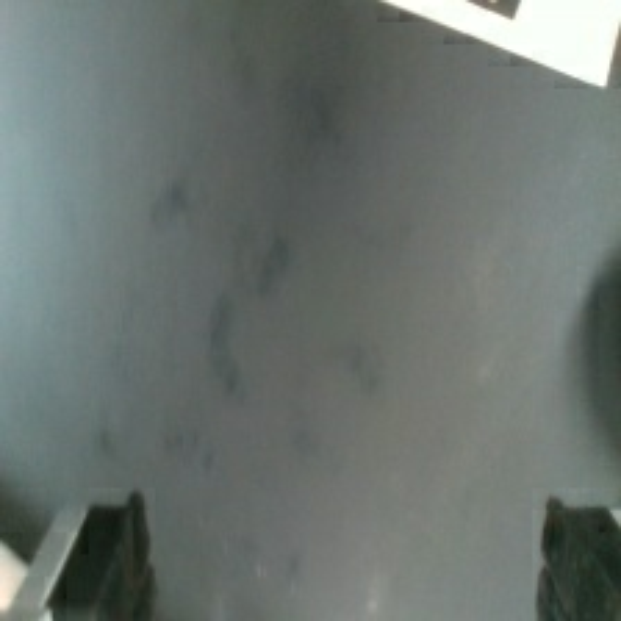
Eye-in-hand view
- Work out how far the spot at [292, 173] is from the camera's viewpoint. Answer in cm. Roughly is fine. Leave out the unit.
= 16
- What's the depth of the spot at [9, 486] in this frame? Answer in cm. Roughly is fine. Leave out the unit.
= 19
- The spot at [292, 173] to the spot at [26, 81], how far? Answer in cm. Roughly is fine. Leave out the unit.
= 9
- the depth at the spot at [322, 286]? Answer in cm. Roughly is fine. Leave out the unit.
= 17
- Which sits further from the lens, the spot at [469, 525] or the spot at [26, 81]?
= spot at [469, 525]
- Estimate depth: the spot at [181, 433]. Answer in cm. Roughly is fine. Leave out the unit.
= 18
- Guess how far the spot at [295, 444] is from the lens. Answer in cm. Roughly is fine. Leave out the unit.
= 18
